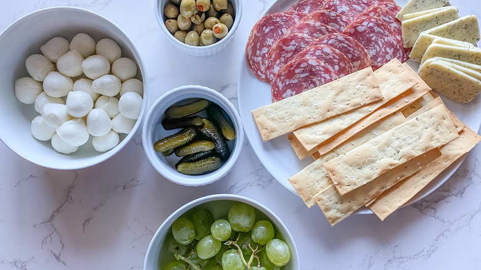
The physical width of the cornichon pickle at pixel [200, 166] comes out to 1.3 cm.
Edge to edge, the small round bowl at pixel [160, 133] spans 9.5 cm.
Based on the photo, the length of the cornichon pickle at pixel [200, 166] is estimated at 4.2 cm.
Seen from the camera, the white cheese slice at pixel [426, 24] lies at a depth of 52.2 cm.
